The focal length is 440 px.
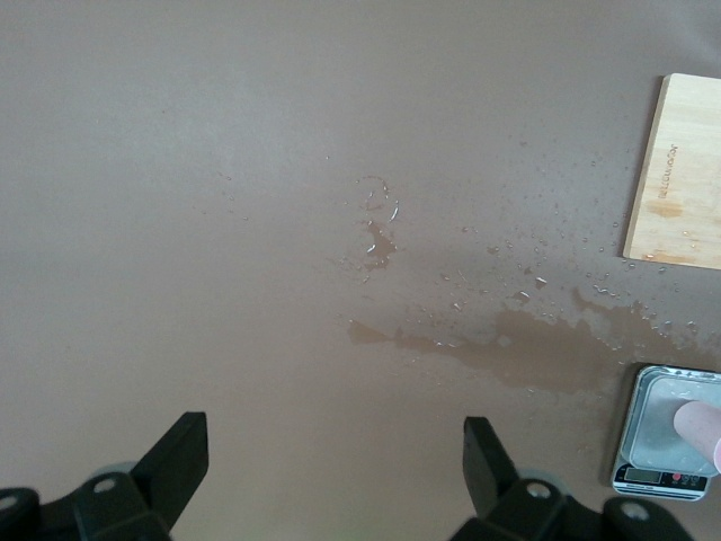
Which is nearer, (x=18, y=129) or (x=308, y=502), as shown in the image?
(x=18, y=129)

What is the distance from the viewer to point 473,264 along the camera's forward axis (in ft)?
1.985

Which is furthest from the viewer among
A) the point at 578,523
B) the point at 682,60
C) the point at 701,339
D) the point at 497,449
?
the point at 701,339

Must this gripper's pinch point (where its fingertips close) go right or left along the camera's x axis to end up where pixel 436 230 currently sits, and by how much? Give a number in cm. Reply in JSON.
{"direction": "right", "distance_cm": 10.9}

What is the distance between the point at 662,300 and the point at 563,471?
0.971ft

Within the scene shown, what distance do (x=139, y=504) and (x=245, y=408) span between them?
575 mm

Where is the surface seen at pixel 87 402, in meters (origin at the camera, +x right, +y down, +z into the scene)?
(-0.405, 0.187, 0.633)

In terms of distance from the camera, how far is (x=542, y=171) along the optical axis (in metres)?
0.583

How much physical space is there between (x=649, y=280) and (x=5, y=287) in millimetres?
901

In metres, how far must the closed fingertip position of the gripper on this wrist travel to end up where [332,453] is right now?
0.533

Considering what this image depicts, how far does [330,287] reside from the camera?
0.608m

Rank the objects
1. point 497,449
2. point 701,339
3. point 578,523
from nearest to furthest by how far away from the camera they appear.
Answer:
point 578,523
point 497,449
point 701,339

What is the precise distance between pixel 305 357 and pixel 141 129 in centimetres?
37.6

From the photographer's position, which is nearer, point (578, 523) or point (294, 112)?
point (578, 523)

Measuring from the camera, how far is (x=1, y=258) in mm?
592

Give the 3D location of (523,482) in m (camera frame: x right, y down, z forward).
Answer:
(0.040, 0.052, 0.109)

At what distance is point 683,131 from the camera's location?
22.25 inches

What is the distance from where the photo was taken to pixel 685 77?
0.555 meters

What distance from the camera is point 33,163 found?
1.871 ft

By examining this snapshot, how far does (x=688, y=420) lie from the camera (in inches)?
22.54

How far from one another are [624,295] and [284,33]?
58.1 cm

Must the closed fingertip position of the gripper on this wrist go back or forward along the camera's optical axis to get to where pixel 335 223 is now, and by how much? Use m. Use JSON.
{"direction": "forward", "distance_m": 0.427}

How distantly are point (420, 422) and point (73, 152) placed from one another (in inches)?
23.83

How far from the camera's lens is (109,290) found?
603 millimetres

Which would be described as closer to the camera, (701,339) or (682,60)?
(682,60)

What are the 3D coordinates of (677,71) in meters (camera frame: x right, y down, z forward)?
(0.407, -0.264, 0.562)

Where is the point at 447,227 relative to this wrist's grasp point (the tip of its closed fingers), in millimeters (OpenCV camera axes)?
(124, -128, 431)
